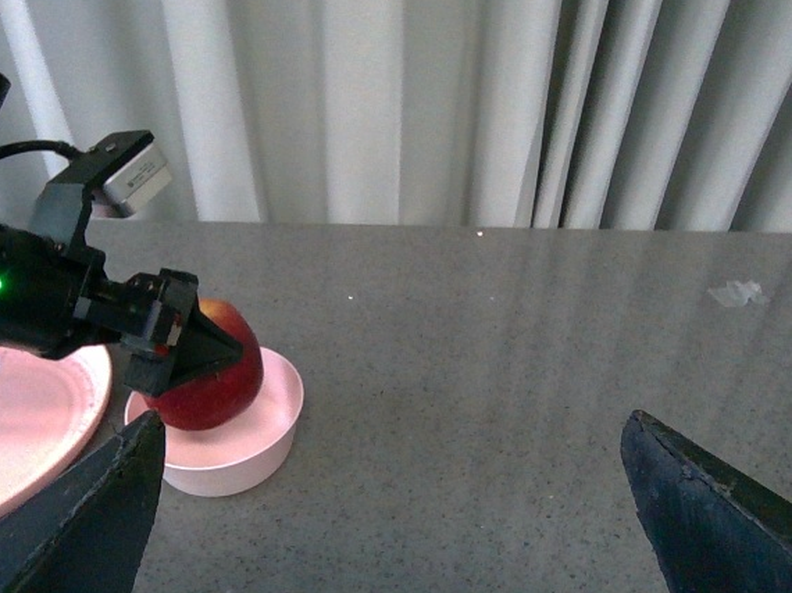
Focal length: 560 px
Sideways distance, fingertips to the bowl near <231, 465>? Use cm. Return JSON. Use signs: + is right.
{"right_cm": -8.2}

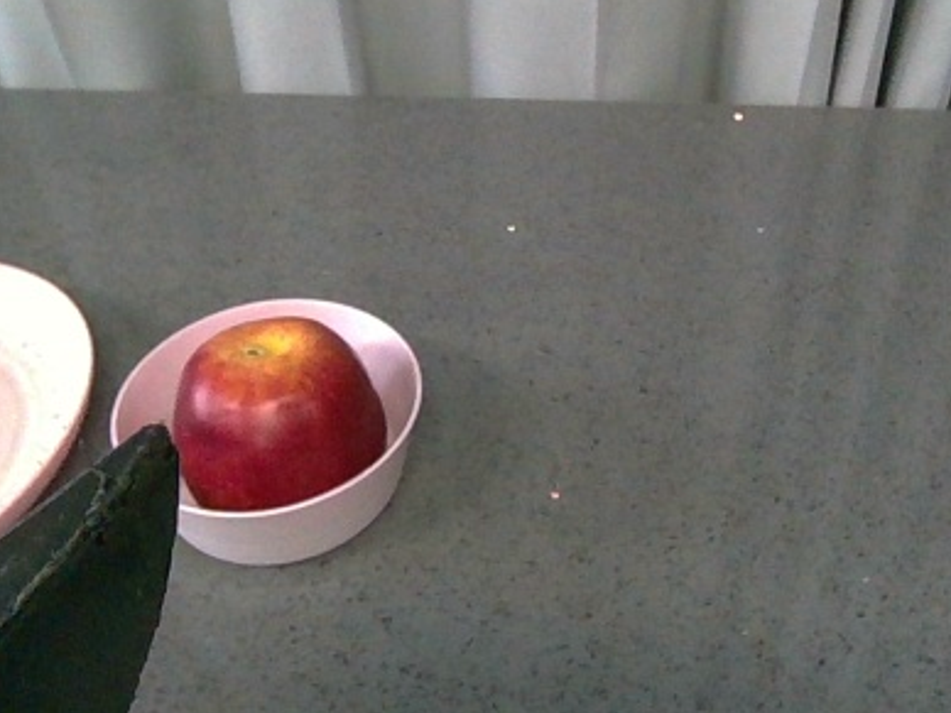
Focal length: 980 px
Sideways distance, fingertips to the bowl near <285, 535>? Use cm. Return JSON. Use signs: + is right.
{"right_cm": -8.6}

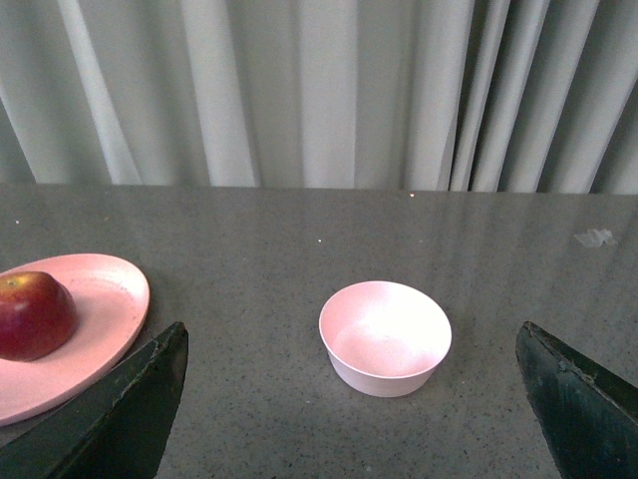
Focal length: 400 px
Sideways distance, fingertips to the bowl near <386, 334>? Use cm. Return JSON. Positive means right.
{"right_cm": 6.3}

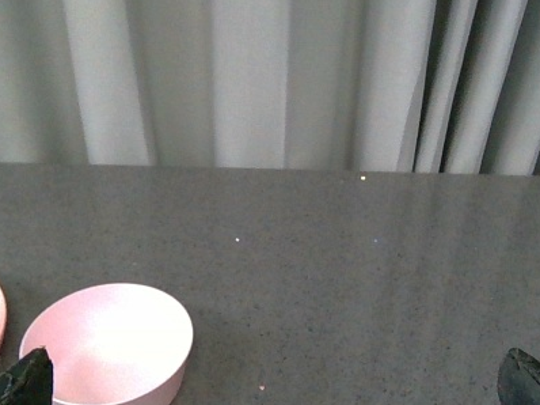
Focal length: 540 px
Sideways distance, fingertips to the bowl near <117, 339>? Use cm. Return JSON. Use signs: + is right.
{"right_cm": -10.3}

